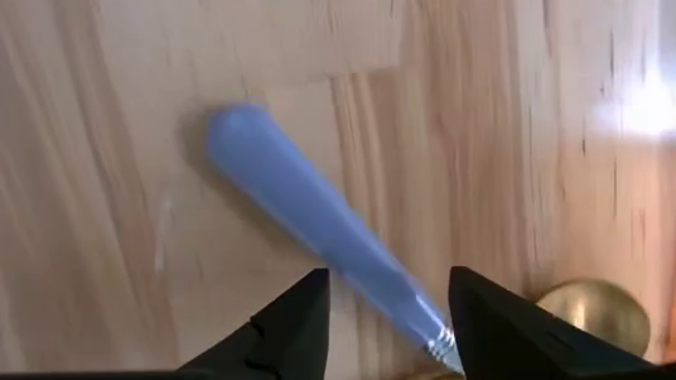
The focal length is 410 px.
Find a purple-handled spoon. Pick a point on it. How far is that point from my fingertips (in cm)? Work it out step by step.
Where the fingertips would meet: at (392, 284), depth ~ 10.9 cm
Purple-handled spoon: at (302, 208), depth ~ 11.3 cm
Forward = object depth - fingertip depth = 11.3 - 10.9 = 0.4 cm
Right of the fingertips ~ -2.5 cm
Down from the fingertips ~ -2.0 cm
Distance = sqrt(forward**2 + right**2 + down**2) = sqrt(0.4**2 + (-2.5)**2 + (-2.0)**2) = 3.2 cm
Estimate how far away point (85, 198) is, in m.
0.103
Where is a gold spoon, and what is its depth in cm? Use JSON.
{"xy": [592, 308], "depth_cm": 14.8}
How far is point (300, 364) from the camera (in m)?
0.069
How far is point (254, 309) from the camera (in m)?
0.119
